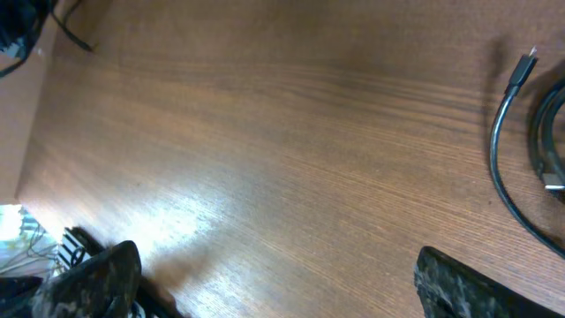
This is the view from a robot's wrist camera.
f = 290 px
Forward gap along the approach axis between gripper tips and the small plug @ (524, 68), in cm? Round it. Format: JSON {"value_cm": 14}
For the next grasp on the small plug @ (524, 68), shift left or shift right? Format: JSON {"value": "right"}
